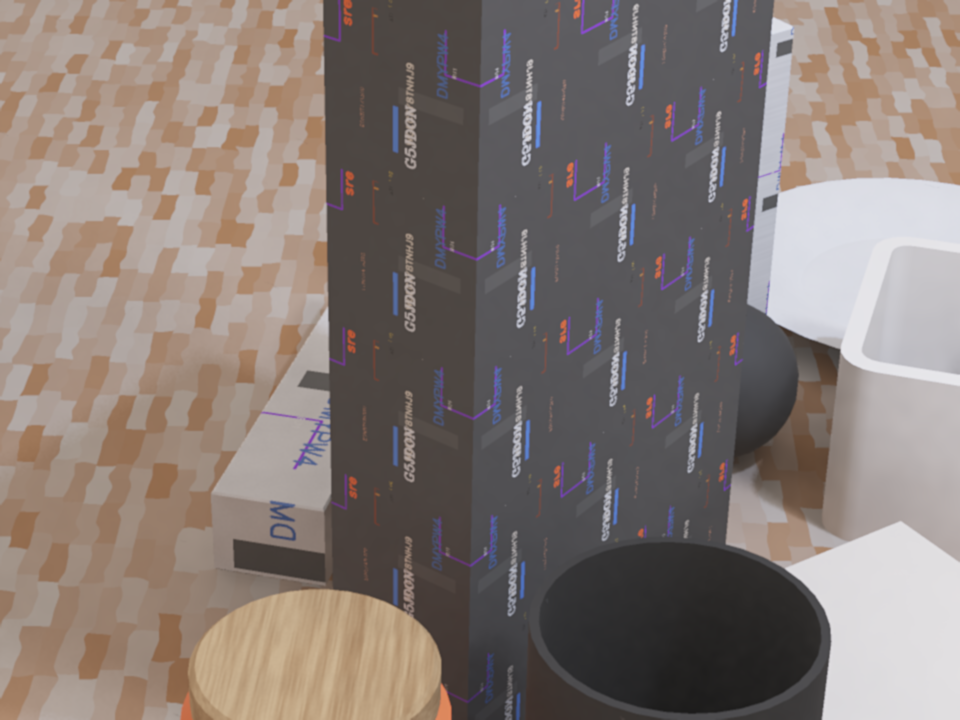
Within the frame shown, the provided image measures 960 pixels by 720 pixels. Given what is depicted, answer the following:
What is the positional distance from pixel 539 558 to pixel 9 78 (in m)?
0.63

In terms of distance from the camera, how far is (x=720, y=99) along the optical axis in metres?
0.77

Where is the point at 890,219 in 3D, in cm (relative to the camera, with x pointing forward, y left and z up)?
(113.8, -20.3, 6.9)

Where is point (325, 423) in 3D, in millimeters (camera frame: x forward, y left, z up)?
(915, 61, -25)

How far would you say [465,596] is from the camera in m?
0.74

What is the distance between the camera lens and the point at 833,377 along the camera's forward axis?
102.3 centimetres

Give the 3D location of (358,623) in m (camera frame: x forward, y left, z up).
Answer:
(0.679, 0.036, -0.078)

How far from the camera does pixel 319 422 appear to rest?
0.92 meters

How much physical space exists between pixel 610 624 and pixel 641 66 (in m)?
0.18

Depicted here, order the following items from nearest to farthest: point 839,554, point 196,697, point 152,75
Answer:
point 196,697, point 839,554, point 152,75

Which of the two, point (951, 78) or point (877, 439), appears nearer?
point (877, 439)

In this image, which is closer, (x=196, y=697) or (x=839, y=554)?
(x=196, y=697)

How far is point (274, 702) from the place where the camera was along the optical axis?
0.65 metres

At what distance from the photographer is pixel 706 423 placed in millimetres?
842

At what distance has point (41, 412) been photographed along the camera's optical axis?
0.99m

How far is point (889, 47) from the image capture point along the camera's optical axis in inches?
53.11

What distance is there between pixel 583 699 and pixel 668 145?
0.19 meters

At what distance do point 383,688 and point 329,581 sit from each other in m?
0.23

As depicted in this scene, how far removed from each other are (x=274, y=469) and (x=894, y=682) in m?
0.25

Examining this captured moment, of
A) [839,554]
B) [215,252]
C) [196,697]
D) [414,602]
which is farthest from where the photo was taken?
[215,252]

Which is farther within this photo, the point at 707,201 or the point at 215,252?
the point at 215,252

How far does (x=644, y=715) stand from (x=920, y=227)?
21.14 inches

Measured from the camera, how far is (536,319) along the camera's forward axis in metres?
0.72
